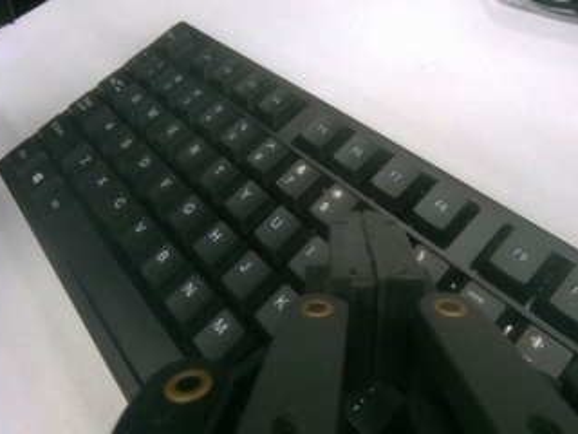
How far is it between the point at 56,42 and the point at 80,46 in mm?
24

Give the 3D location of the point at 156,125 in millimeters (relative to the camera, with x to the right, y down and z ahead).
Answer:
(-61, -42, 188)

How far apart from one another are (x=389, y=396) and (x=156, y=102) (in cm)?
16.8

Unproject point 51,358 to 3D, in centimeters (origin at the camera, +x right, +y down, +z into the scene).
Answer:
(-9.3, 5.6, 16.4)

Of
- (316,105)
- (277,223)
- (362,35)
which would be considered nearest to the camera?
(277,223)

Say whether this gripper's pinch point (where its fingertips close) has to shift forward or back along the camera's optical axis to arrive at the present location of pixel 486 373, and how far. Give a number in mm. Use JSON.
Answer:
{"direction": "back", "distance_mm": 59}

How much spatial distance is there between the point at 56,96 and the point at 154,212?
0.495 feet

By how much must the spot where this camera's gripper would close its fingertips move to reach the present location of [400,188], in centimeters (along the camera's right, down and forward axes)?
(1.8, -1.6, 2.0)

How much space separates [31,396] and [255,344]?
0.098 metres

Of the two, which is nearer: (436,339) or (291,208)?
(436,339)

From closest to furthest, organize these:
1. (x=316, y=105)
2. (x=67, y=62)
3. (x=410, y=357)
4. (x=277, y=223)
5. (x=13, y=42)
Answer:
(x=410, y=357), (x=277, y=223), (x=316, y=105), (x=67, y=62), (x=13, y=42)

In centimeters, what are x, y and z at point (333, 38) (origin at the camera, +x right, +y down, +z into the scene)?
(2.5, -10.1, 22.0)

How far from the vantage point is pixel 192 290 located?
0.451 feet

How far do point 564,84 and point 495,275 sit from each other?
11.1 cm

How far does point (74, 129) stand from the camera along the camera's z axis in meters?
0.208

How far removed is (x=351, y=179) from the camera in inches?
5.62

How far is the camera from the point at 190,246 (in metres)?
0.149

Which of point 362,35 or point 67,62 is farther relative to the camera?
point 67,62

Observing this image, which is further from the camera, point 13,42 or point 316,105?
point 13,42

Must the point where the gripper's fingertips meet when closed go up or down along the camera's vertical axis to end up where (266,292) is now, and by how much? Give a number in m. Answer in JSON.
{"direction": "down", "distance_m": 0.018}

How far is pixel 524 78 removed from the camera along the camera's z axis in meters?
0.169

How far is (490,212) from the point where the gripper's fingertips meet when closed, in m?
0.047

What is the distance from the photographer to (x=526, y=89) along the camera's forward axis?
166 mm

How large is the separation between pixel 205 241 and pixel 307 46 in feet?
0.450

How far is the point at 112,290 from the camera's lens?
150 mm

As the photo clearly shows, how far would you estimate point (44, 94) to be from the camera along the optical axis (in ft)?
0.871

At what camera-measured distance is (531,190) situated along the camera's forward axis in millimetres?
142
